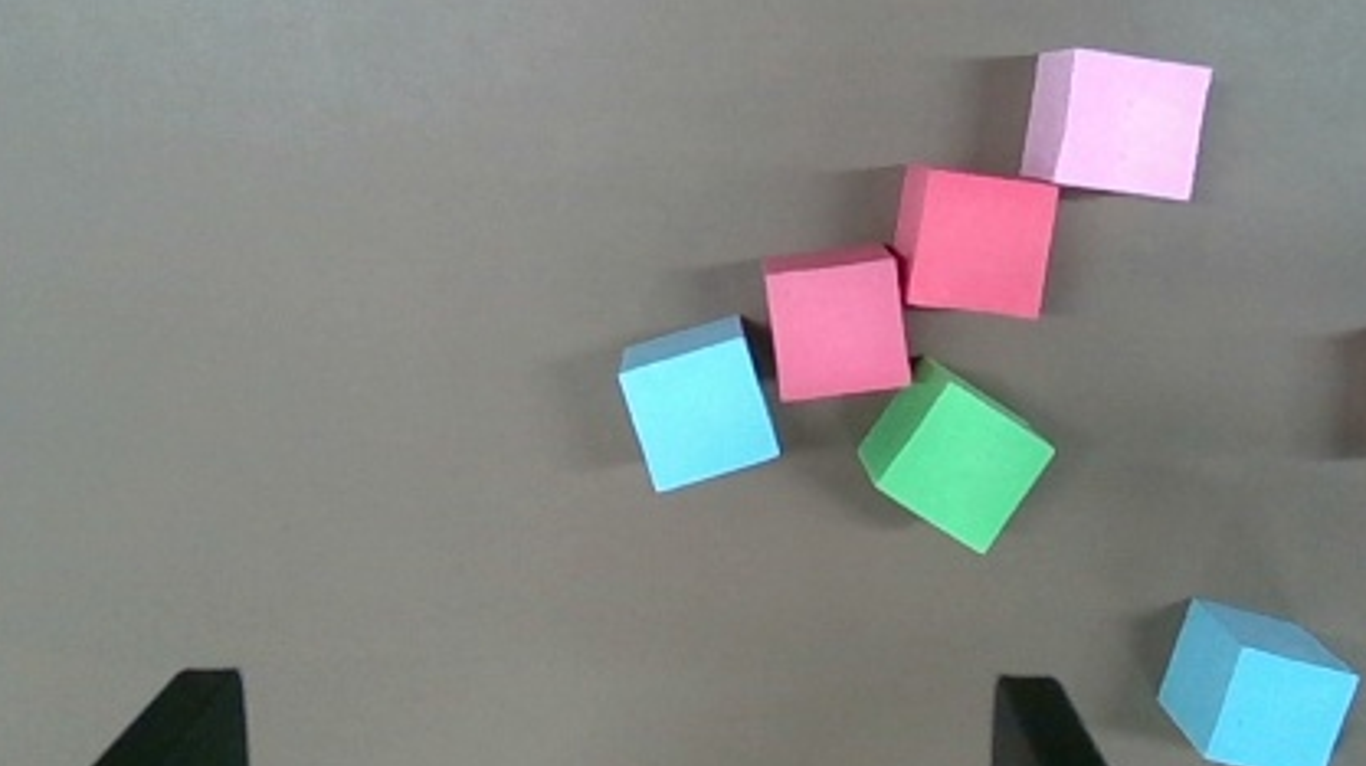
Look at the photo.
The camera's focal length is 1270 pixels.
To reach the light-blue cube at (1252, 689) starting at the green block at (954, 453), which would be the wrong way to move in the image, left or right? Answer: left
With a dark bar growing down from the image's top, would the light-blue cube at (1252, 689) stay uncovered longer than the green block at (954, 453)? Answer: yes
If the green block at (954, 453) and the light-blue cube at (1252, 689) swapped places, would the green block at (954, 453) end up farther right in the picture? Answer: yes
